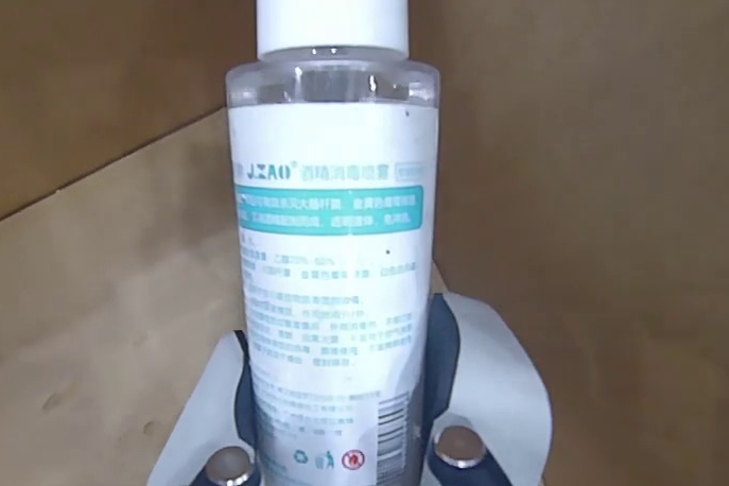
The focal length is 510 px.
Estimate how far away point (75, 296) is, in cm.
17.3
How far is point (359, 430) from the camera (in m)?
0.105
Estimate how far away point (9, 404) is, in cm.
17.2
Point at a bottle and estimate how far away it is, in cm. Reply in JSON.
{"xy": [335, 113], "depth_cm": 8.7}
